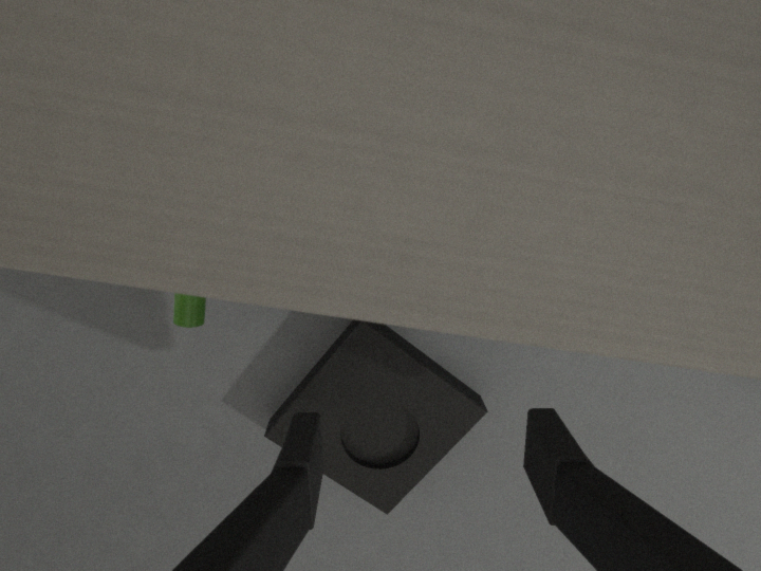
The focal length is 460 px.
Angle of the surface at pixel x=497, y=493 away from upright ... 90°
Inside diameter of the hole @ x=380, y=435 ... 31 mm
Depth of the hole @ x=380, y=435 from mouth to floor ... 3 mm
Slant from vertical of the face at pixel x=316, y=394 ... 90°
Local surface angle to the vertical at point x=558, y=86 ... 90°
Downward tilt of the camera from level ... 73°
